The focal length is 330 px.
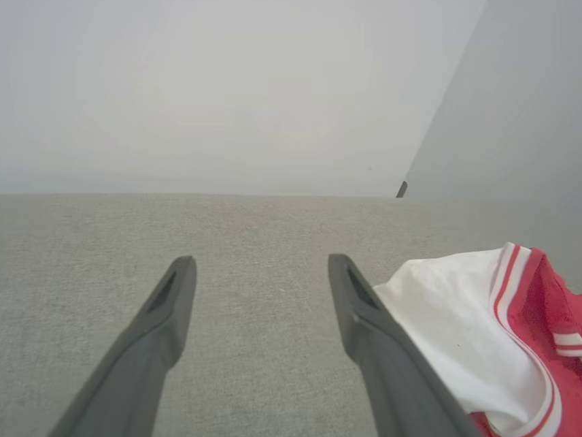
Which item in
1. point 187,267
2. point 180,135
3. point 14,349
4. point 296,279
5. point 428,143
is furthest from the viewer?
point 428,143

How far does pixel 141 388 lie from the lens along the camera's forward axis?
64mm

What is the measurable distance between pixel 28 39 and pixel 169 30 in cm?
19.0

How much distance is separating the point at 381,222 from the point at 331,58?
12.10 inches

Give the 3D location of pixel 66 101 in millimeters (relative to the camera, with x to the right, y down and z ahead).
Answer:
(-342, -179, 484)

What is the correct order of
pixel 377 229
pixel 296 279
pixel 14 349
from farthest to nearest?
pixel 377 229, pixel 296 279, pixel 14 349

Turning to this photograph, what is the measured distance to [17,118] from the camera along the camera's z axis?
1.557 ft

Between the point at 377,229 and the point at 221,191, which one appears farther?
the point at 221,191

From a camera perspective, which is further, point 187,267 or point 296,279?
point 296,279

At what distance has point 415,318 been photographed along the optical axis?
0.257 metres

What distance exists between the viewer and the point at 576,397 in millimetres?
220

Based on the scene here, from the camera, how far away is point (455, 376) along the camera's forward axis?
0.225 metres

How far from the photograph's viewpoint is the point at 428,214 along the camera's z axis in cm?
50.0

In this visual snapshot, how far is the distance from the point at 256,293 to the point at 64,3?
0.458 m

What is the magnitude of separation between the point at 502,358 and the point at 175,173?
556mm

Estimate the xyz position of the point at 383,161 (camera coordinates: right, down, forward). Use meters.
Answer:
(0.201, -0.123, 0.744)

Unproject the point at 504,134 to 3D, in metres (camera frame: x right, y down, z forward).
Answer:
(0.531, -0.209, 0.862)

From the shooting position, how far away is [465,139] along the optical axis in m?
0.843

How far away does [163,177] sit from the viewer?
0.606 metres

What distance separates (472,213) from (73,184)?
670mm

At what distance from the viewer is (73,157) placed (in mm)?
536

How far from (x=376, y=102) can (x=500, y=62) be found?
0.317m

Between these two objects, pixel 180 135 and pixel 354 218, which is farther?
pixel 180 135
